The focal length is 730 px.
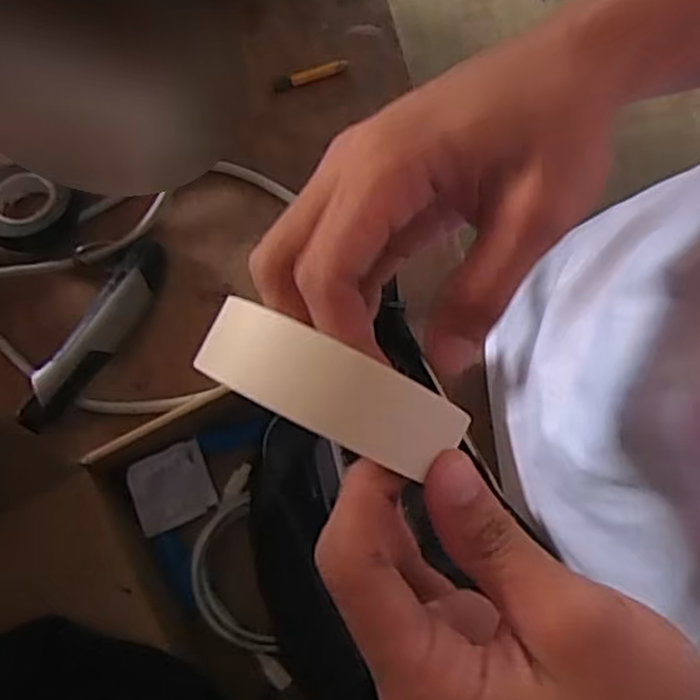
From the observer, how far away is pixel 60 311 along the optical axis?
511 millimetres

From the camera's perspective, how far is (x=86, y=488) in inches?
16.23

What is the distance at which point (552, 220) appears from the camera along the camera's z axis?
233 mm

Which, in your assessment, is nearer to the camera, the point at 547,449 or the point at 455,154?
the point at 455,154

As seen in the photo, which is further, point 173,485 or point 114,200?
point 114,200

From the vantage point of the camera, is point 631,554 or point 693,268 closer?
point 693,268

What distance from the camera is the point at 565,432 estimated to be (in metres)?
0.355

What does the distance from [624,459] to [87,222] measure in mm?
395

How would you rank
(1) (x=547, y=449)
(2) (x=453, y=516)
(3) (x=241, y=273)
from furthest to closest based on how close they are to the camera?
(3) (x=241, y=273), (1) (x=547, y=449), (2) (x=453, y=516)

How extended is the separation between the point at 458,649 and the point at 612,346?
18.4 centimetres

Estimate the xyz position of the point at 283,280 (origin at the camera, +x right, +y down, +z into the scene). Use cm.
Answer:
(-2.3, -2.4, 25.1)

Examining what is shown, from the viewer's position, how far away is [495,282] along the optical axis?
0.761 ft

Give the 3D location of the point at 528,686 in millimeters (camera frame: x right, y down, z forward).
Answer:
(47, 89, 194)

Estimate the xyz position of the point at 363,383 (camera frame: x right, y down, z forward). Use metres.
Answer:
(0.004, 0.009, 0.200)

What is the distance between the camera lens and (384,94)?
0.554m

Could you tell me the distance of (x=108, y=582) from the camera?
1.309ft

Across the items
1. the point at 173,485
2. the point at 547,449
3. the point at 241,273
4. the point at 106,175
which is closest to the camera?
the point at 547,449

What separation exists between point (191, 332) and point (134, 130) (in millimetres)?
201

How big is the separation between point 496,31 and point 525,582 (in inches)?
62.74

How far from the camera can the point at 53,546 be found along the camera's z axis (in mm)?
411

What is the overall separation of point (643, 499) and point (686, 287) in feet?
0.303

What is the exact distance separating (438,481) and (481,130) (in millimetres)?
108

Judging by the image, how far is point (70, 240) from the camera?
0.519 m
